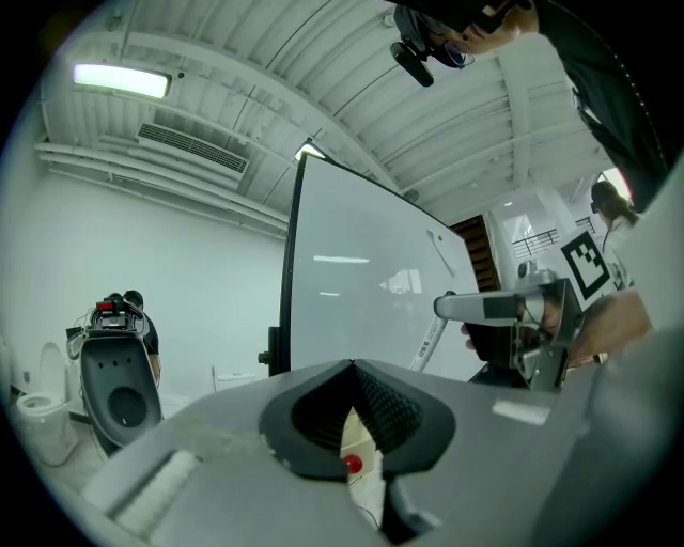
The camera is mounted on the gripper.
### Which is closer: the spot at pixel column 473, row 287, the spot at pixel column 329, row 283?
spot at pixel column 329, row 283

### How far does the spot at pixel column 295, row 301 lie from the point of view of this shot? In millimeters, please.
320

### Distance of the spot at pixel column 454, row 280 from the lens? In millimeters, please.
726

### Which is farther away in this picture, the spot at pixel column 438, row 356 or the spot at pixel column 345, row 163?
spot at pixel column 345, row 163

### the depth at the spot at pixel column 228, row 219? In millimeters, please.
1766

